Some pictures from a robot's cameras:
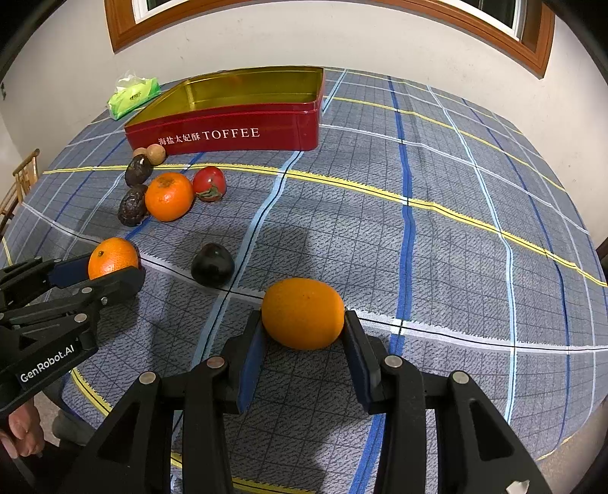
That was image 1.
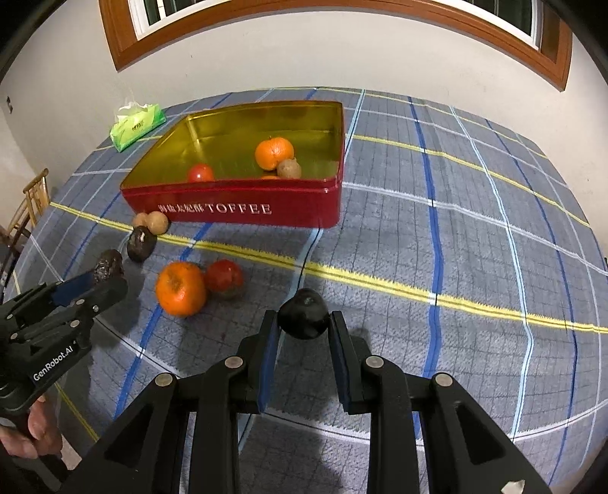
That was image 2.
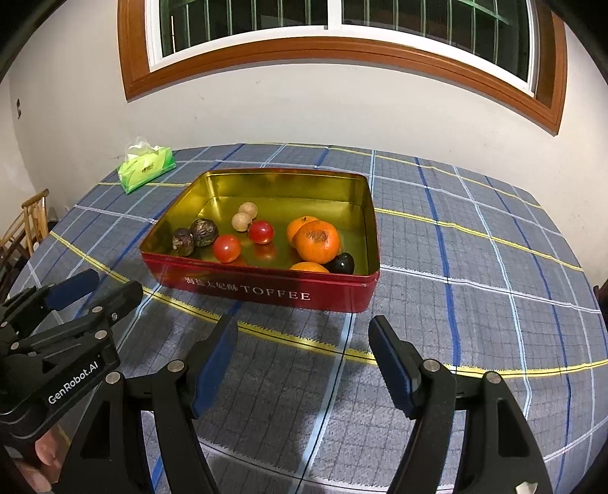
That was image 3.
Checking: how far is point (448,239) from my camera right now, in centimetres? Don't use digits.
Twenty-seven centimetres

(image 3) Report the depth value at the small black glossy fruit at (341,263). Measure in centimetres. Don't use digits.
Twenty-two centimetres

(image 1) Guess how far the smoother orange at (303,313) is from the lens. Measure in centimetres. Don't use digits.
Ten centimetres

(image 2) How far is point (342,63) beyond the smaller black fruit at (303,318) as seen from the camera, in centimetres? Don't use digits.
Thirty-four centimetres

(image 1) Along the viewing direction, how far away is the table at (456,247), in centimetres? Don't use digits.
Fifteen centimetres

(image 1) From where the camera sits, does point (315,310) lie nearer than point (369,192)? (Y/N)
Y

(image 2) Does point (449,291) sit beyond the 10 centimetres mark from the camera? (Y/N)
Y

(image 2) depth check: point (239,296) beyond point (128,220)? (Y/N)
N

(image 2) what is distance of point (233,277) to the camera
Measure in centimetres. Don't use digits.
Sixteen centimetres

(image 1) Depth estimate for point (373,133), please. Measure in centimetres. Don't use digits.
Twenty-four centimetres

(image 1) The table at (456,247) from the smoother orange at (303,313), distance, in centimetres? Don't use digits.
Thirteen centimetres

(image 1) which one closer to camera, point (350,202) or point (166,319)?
Point (166,319)

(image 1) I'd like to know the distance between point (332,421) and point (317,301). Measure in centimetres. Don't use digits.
Seven centimetres

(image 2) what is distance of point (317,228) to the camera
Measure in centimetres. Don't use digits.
Twenty centimetres

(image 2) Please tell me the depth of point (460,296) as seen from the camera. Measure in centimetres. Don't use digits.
Fifteen centimetres

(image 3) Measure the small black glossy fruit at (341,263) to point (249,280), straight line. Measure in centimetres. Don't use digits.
Nine centimetres

